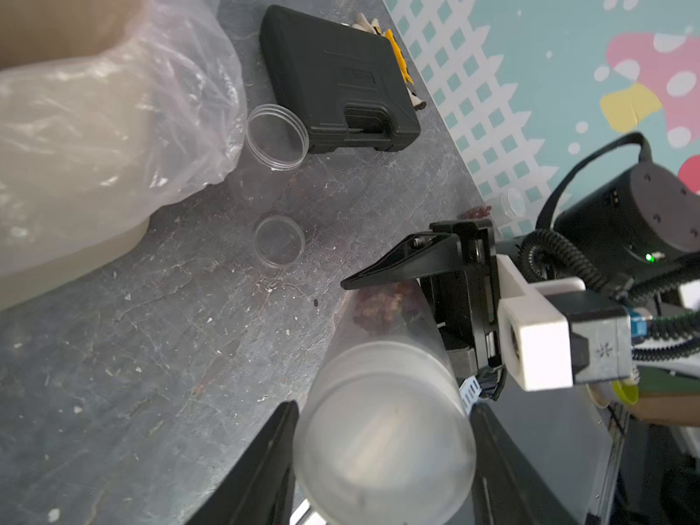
Please compute the straight-line distance between the surface at (85, 222) and the surface at (407, 172).
0.509 meters
Between the surface at (416, 269) and the surface at (312, 239), what's closest to the camera?
the surface at (416, 269)
The surface at (85, 222) — depth?
0.130 meters
Could you tell me how far apart the surface at (312, 239) and the surface at (488, 121) really are?
0.498 meters
Figure out whether the surface at (112, 83) or the surface at (488, 121) is nearer the camera.
the surface at (112, 83)
Okay, the surface at (407, 172) versus the surface at (163, 21): which one's closer to the camera?
the surface at (163, 21)
What is the Euclidean distance between the surface at (163, 21) and the surface at (112, 83)?
0.034 meters
